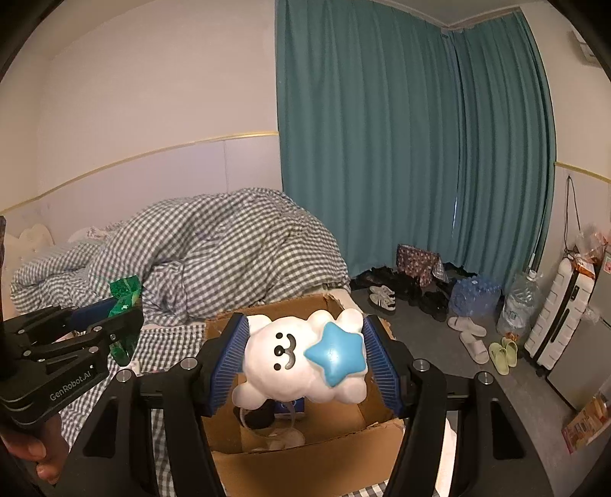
Estimate the camera's range to the surface at (129, 183). [mm]
1173mm
Give me the depth of the surface at (263, 354). [mm]
97mm
Depth estimate for the surface at (390, 66), please. [mm]
1278mm
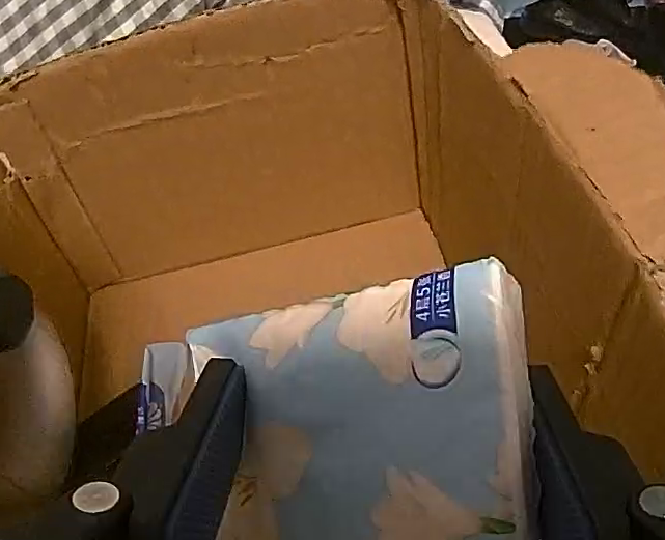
Estimate the camera's range to the surface at (565, 234). [mm]
187mm
Give me the depth of the surface at (531, 142). [mm]
197mm
Depth estimate for the surface at (535, 280), please. [mm]
218mm
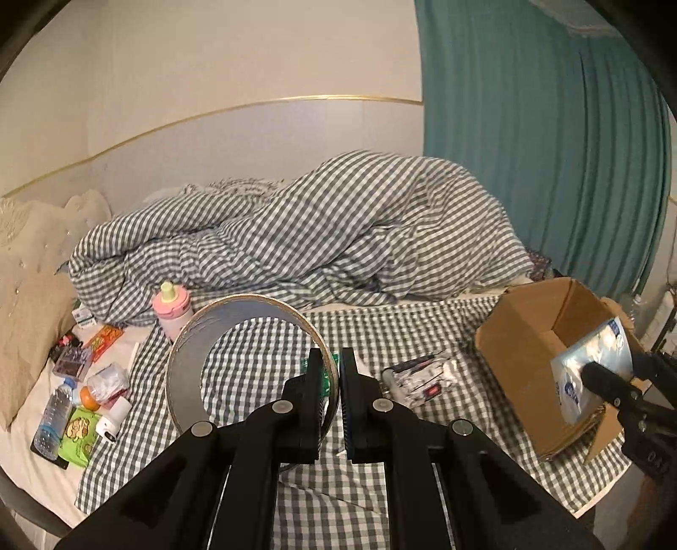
Estimate the camera's range to the surface at (487, 303). [mm]
580mm
Give me the depth of the surface at (238, 199). [mm]
692mm
Depth estimate for the surface at (276, 265), please. [mm]
566mm
